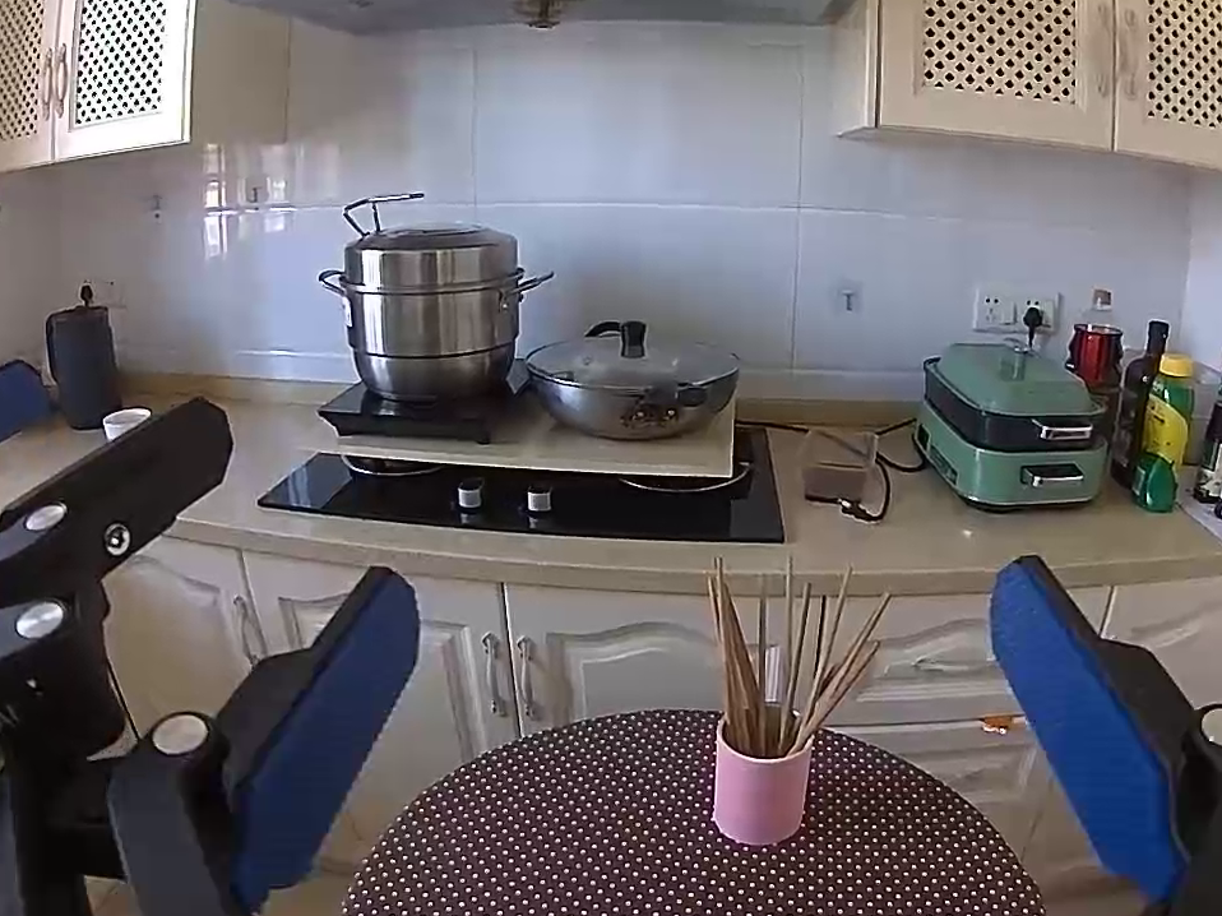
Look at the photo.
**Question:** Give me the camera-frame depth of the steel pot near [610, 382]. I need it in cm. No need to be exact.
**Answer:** 107 cm

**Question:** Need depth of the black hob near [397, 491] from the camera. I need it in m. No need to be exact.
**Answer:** 1.09 m

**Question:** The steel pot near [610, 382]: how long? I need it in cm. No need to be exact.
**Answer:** 29 cm

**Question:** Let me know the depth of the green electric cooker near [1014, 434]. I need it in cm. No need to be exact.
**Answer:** 103 cm

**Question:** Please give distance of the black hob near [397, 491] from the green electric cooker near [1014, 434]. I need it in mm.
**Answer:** 890 mm

